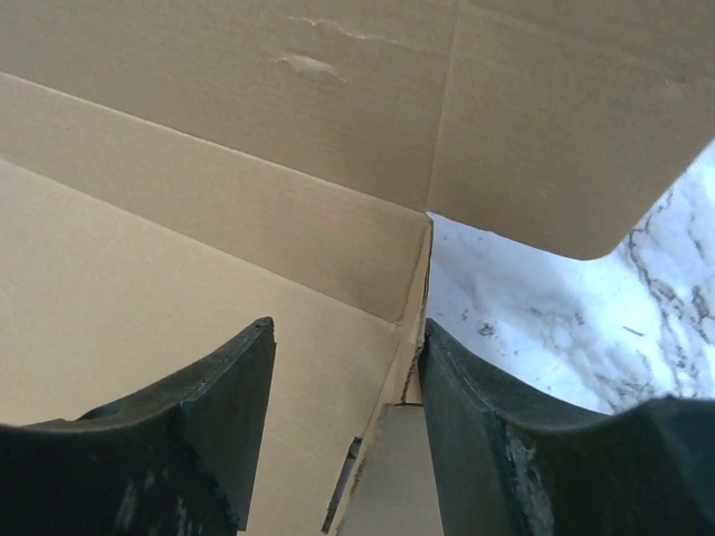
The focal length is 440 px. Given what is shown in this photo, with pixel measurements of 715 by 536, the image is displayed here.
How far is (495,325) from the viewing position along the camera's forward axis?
22.0 centimetres

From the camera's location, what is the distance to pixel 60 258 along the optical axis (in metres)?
0.260

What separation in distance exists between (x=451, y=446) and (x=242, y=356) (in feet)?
0.174

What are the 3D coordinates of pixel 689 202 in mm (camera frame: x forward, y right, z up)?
(197, 150, 31)

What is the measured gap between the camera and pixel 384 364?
213 mm

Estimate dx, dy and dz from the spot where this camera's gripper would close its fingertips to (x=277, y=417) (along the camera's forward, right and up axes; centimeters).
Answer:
(7.5, -3.7, -5.5)

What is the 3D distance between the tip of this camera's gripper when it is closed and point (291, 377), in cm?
8.7

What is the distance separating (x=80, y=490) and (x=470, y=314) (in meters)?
0.195

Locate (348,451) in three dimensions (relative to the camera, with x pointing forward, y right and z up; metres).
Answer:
(0.217, -0.006, -0.090)

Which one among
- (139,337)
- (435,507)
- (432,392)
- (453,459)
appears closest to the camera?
(453,459)

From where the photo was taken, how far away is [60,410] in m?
0.257

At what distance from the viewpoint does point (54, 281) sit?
26.2 centimetres

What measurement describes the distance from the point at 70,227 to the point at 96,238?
0.020 metres

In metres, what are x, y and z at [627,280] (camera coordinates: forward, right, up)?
(0.202, 0.124, -0.005)

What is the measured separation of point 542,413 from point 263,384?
8.2cm

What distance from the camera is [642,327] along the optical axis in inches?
7.78

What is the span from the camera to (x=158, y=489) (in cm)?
6.4

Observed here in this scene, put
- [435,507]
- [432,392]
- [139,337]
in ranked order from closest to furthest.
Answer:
[432,392]
[435,507]
[139,337]

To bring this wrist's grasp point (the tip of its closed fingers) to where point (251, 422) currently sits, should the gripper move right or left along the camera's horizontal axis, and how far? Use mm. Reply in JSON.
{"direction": "left", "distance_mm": 23}

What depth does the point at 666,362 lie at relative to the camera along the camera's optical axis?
0.193 metres

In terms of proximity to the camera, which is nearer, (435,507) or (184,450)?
(184,450)

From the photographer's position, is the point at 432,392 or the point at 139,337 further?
the point at 139,337

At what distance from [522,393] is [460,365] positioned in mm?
18

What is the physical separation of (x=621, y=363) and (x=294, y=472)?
167mm

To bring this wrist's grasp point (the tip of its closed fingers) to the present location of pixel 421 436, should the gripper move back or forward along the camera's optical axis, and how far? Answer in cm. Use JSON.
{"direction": "forward", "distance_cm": 6.0}

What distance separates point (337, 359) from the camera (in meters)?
0.219
